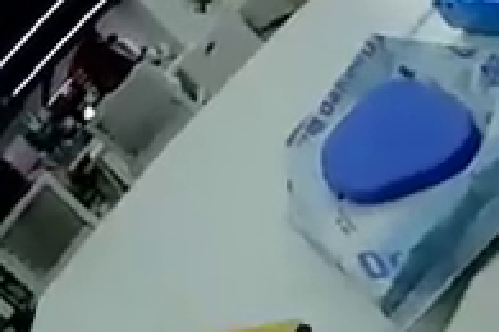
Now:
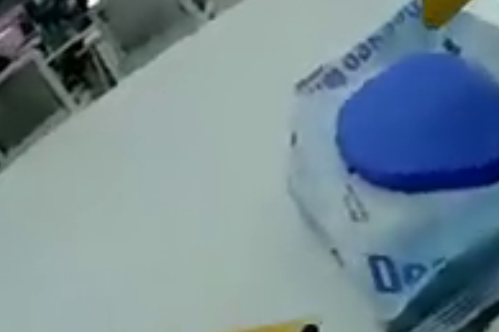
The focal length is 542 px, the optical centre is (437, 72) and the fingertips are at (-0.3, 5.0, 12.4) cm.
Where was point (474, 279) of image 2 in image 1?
[445, 250]
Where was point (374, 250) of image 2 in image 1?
[362, 250]
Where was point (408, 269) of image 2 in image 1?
[392, 257]
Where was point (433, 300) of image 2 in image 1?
[415, 274]
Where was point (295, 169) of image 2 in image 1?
[295, 209]
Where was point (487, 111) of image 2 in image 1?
[442, 117]
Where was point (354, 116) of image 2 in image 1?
[335, 151]
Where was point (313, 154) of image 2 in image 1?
[307, 193]
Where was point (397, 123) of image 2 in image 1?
[371, 147]
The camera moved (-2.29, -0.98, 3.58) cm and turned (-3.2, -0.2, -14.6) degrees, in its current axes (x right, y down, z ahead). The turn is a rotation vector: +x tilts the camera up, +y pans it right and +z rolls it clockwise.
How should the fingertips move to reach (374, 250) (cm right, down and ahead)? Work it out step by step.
In image 1: (362, 250)
Lens distortion: small
Without the rotation = (362, 250) rotated by (3.2, 0.2, 14.6) degrees = (327, 193)
Disparity in y = 193 - 250 = -57 px
Pixels from centre = 193 - 72 = 121 px
Depth = (focal length × move down - pixels from centre × move ahead) / disparity = (542 × (-0.98) - 121 × 3.58) / (-57) = (-531.16 - 433.18) / (-57) = -964.34 / (-57) = 16.9 cm
Right of the camera ≈ -2.0 cm
Down from the camera ≈ 5.8 cm
From the fingertips = (right, down, depth) - fingertips = (-2.0, 5.8, 16.9) - (-0.3, 5.0, 12.4) = (-1.7, 0.8, 4.5) cm
Between the fingers? no
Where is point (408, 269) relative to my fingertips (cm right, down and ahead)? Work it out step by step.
In image 1: (392, 257)
Lens distortion: small
Without the rotation = (392, 257) rotated by (3.2, 0.2, 14.6) degrees = (354, 207)
Disparity in y = 207 - 269 = -62 px
Pixels from centre = 207 - 72 = 135 px
Depth = (focal length × move down - pixels from centre × move ahead) / disparity = (542 × (-0.98) - 135 × 3.58) / (-62) = (-531.16 - 483.3) / (-62) = -1014.46 / (-62) = 16.4 cm
Right of the camera ≈ -0.9 cm
Down from the camera ≈ 6.2 cm
From the fingertips = (right, down, depth) - fingertips = (-0.9, 6.2, 16.4) - (-0.3, 5.0, 12.4) = (-0.6, 1.2, 4.0) cm
Between the fingers? no
